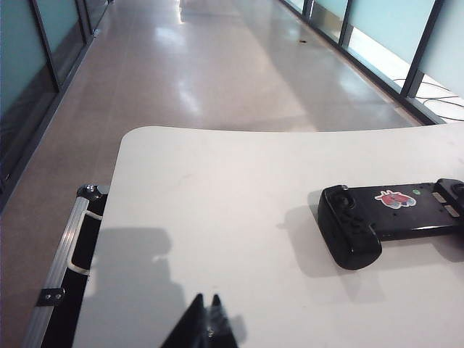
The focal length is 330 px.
> Is the separation between the remote control seen at (x=383, y=220) and the tool tip below 800 mm? Write 1 for yes and 0 for no.
1
